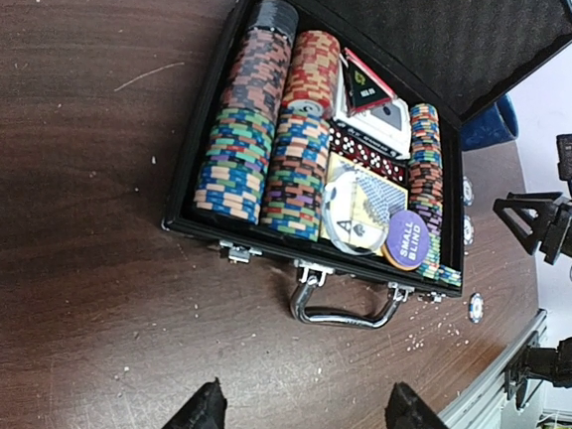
Suppose a toy car drives from the black case at (449,43) straight to the photo's left side. Does it have to cross the middle of the photo? Yes
If one sentence says the black case at (449,43) is not left of centre and another says the black case at (449,43) is not right of centre, which sentence is wrong, the second or the first? The second
In which direction, right or left, would the blue-white poker chip at (476,306) travel across the frame if it were taken away from the middle? Right
To set a cup down as far from the blue-white poker chip at (476,306) as possible, which side of the image should it go on, right or left? Left
